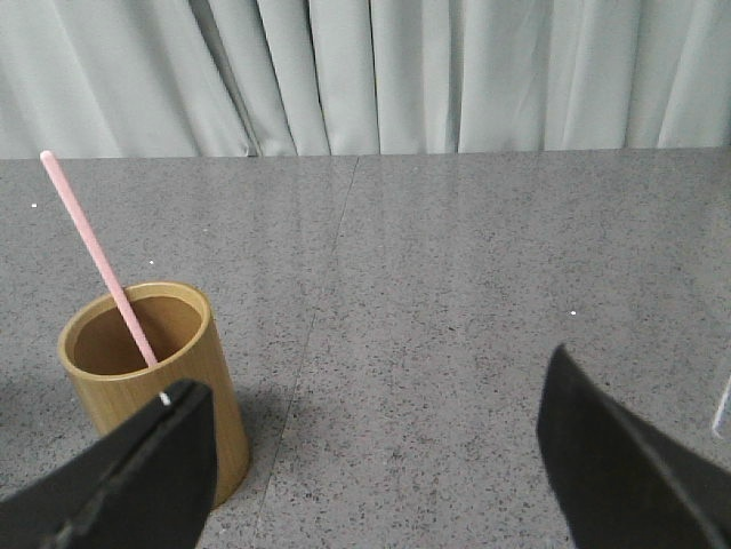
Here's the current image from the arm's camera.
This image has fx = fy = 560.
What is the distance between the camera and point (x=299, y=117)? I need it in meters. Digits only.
0.768

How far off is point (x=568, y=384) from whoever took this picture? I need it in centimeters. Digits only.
10.3

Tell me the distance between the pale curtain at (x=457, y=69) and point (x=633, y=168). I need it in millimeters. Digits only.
253

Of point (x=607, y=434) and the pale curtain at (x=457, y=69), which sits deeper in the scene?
pale curtain at (x=457, y=69)

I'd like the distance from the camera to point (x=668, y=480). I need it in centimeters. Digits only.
7.3

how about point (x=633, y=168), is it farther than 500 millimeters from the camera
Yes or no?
yes

